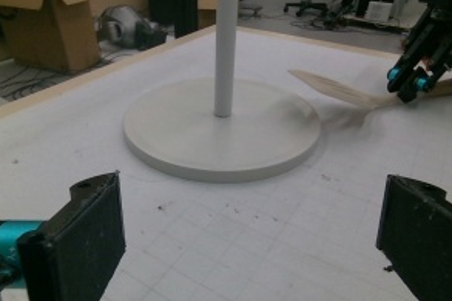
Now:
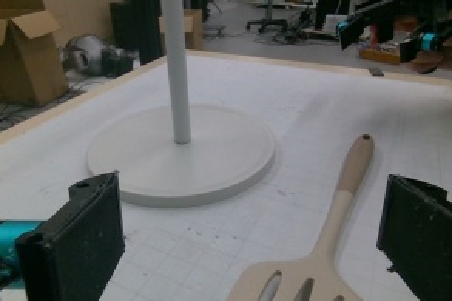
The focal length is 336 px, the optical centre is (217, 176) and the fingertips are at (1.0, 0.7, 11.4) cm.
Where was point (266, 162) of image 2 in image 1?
[310, 144]
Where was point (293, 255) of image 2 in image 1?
[337, 244]
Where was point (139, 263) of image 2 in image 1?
[174, 235]
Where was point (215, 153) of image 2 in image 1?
[256, 130]
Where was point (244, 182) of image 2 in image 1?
[286, 163]
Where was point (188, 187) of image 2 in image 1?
[228, 163]
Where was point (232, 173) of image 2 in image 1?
[274, 152]
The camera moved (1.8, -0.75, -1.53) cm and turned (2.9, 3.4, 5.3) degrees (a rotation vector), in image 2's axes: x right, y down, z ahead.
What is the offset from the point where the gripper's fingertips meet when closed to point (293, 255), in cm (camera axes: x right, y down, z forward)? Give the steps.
In image 1: (337, 244)
Lens distortion: small
With the camera's turn undone = (337, 244) rotated by (-2.9, -3.4, -5.3) degrees = (323, 250)
Shift in x = 323 − 293 = 30 px
Pixels from centre = 323 − 217 = 106 px
Depth = (focal length × move right − pixels from centre × move ahead) / shift = (336 × 1.8 − 106 × (-1.53)) / 30 = (604.8 − (-162.18)) / 30 = 766.98 / 30 = 25.6 cm
Right of the camera = (x − centre x) × depth / focal length = (293 − 217) × 25.6 / 336 = 5.8 cm
Down from the camera = (y − centre y) × depth / focal length = (255 − 176) × 25.6 / 336 = 6.0 cm
Offset = (right, down, depth) − fingertips = (5.8, 6.0, 25.6) − (1.0, 0.7, 11.4) = (4.8, 5.3, 14.2) cm
Between the fingers? no
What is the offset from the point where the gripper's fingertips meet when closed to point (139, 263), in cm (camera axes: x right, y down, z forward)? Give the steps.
In image 1: (174, 235)
Lens distortion: small
With the camera's turn undone = (174, 235) rotated by (-2.9, -3.4, -5.3) degrees = (160, 258)
Shift in x = 160 − 139 = 21 px
Pixels from centre = 160 − 217 = -57 px
Depth = (focal length × move right − pixels from centre × move ahead) / shift = (336 × 1.8 − (-57) × (-1.53)) / 21 = (604.8 − 87.21) / 21 = 517.59 / 21 = 24.6 cm
Right of the camera = (x − centre x) × depth / focal length = (139 − 217) × 24.6 / 336 = -5.7 cm
Down from the camera = (y − centre y) × depth / focal length = (263 − 176) × 24.6 / 336 = 6.4 cm
Offset = (right, down, depth) − fingertips = (-5.7, 6.4, 24.6) − (1.0, 0.7, 11.4) = (-6.7, 5.7, 13.2) cm
Between the fingers? no
